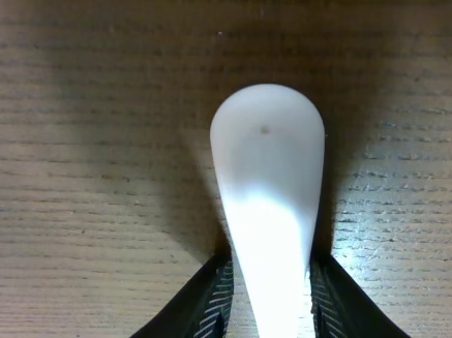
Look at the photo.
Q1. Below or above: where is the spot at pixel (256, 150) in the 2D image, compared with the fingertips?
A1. Above.

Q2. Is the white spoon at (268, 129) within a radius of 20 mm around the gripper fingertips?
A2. No.

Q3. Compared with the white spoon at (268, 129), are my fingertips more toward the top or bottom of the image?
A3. Bottom.

